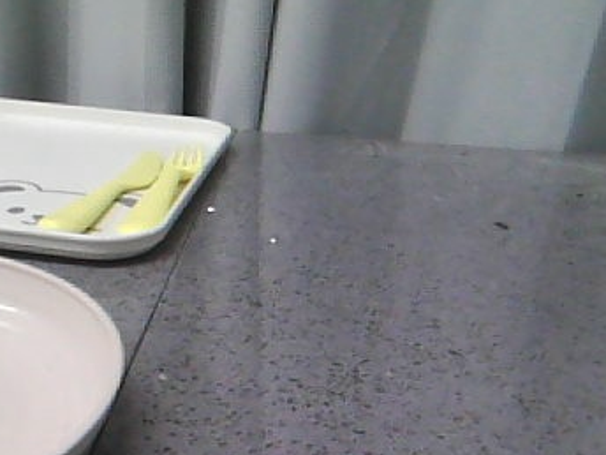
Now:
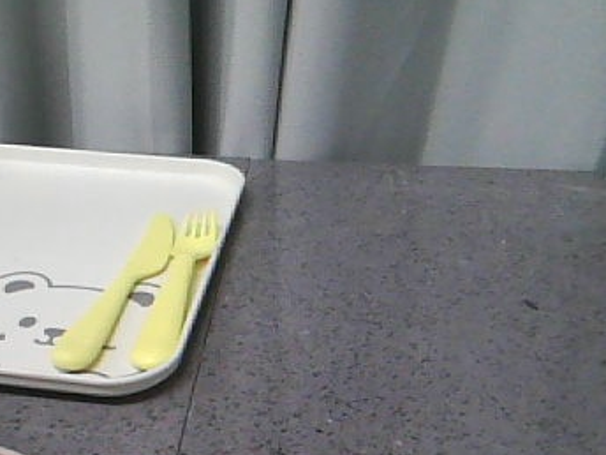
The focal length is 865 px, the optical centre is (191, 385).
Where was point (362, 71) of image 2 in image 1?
[344, 51]
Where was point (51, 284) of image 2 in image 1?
[41, 189]
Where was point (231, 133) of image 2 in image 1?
[220, 105]
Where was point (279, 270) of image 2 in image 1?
[262, 194]
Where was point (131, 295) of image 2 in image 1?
[117, 199]
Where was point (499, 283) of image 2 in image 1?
[472, 211]
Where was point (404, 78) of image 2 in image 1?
[384, 64]
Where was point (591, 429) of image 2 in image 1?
[559, 301]
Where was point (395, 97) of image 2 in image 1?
[375, 82]
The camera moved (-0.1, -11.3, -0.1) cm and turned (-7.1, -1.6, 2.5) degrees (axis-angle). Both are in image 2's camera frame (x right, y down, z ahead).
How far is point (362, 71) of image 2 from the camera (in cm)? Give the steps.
Match in image 1: (344, 51)
Lens distortion: small
Corrected for the turn = (344, 51) rotated by (7.1, 1.6, -2.5) degrees = (361, -89)
Disparity in y = -89 − 71 = -160 px
Pixels from centre = -89 − 385 = -474 px
Depth = (focal length × move down − pixels from centre × move ahead) ÷ disparity = (865 × (-11.3) − (-474) × (-0.1)) ÷ (-160) = (-9774.5 − 47.4) ÷ (-160) = -9821.9 ÷ (-160) = 61.4 cm
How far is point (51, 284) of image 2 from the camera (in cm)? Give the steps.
Match in image 1: (41, 189)
Lens distortion: small
Corrected for the turn = (41, 189) rotated by (7.1, 1.6, -2.5) degrees = (50, 80)
Disparity in y = 80 − 284 = -204 px
Pixels from centre = 80 − 385 = -305 px
Depth = (focal length × move down − pixels from centre × move ahead) ÷ disparity = (865 × (-11.3) − (-305) × (-0.1)) ÷ (-204) = (-9774.5 − 30.5) ÷ (-204) = -9805 ÷ (-204) = 48.1 cm
